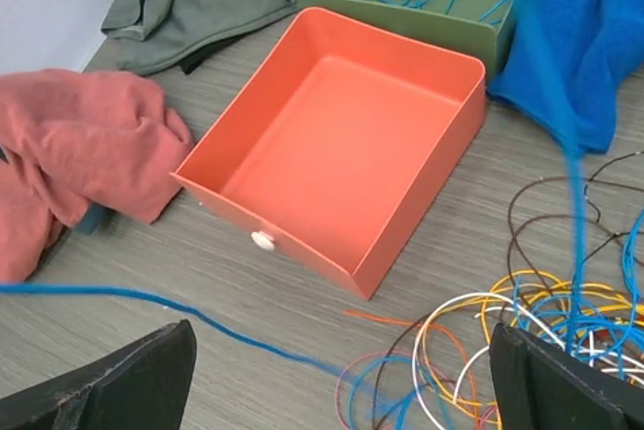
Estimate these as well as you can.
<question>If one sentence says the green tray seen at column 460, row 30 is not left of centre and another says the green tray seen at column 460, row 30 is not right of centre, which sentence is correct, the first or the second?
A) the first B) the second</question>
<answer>A</answer>
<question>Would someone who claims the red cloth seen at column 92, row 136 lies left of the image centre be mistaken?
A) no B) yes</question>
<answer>A</answer>
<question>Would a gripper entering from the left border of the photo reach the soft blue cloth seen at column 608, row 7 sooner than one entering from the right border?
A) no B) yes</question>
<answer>A</answer>
